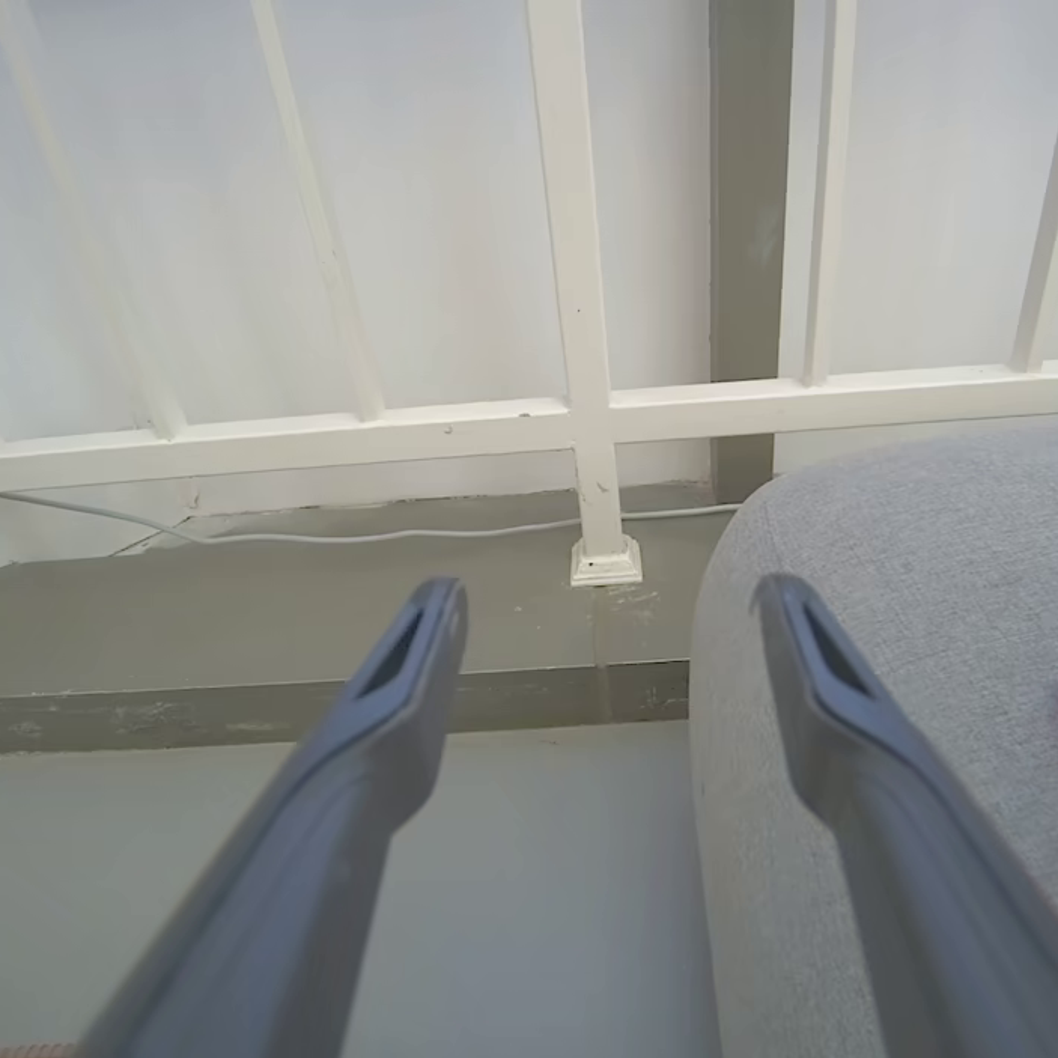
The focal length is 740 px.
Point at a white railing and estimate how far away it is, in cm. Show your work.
Location: (602, 419)
Opposite edges: (585, 66), (585, 583)
Span in the image = 583 - 66 = 517 px
True span ≈ 44.9 cm
Depth = focal length · true span / span in the image = 740 · 44.9 / 517 = 64.3 cm
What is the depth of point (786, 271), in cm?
80.3
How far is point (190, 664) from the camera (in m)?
0.705
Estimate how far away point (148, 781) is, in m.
0.678
